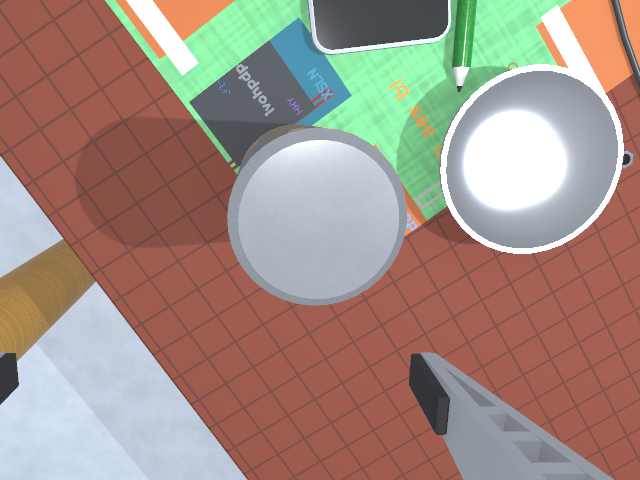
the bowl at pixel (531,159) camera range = 12.3 inches
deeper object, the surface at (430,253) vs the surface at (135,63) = the surface at (430,253)
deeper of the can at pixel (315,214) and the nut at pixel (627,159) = the nut
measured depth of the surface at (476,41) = 11.7 inches
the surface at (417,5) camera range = 11.1 inches
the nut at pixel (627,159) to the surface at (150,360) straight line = 36.3 inches
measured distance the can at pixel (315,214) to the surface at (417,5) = 6.3 inches
